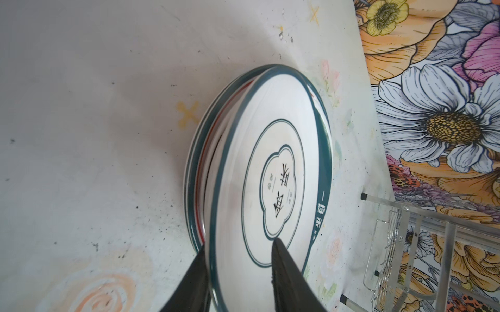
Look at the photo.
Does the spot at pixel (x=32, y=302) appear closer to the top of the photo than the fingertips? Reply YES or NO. NO
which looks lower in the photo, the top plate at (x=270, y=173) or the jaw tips the jaw tips
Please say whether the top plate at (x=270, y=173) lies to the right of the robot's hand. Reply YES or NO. YES
